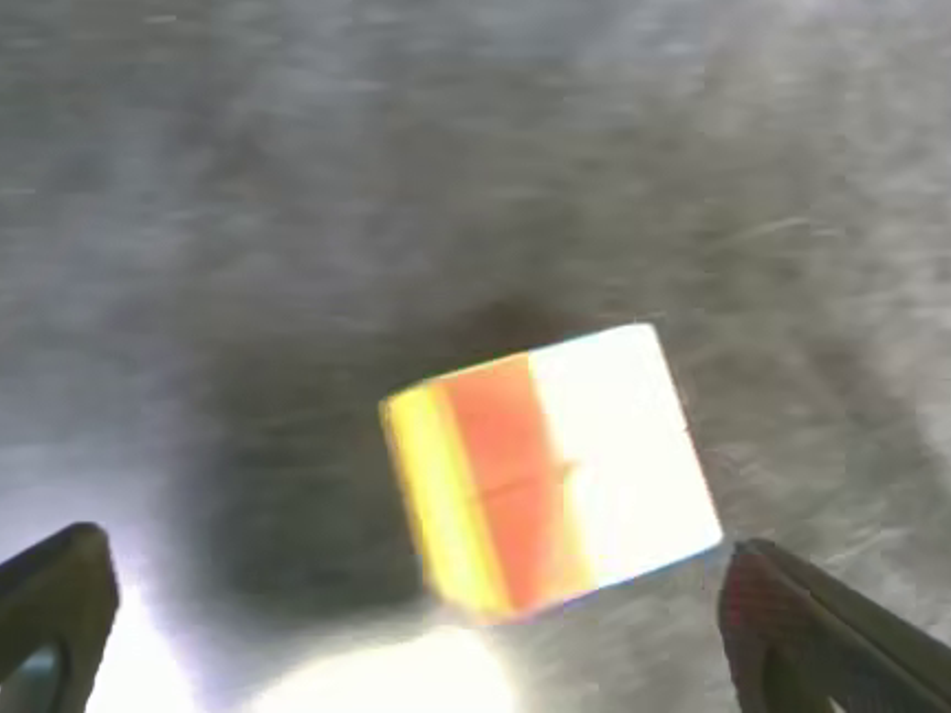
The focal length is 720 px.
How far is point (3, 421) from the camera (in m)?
0.176
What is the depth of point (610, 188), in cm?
22.4
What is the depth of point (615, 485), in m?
0.154
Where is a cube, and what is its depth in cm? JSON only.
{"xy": [551, 469], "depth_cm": 15.2}
